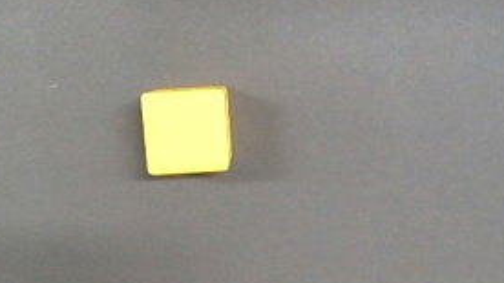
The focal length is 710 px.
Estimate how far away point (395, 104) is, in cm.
47.5
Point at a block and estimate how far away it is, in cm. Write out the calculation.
Pixel: (185, 121)
Endpoints: (144, 133), (228, 128)
Size in pixels = √((228 - 144)² + (133 - 128)²) = 84 px
True size ≈ 5.1 cm
Depth = focal length · true size / size in pixels = 710 · 5.1 / 84 = 43.1 cm
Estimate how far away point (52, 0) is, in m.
0.463
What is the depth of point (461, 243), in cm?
49.5
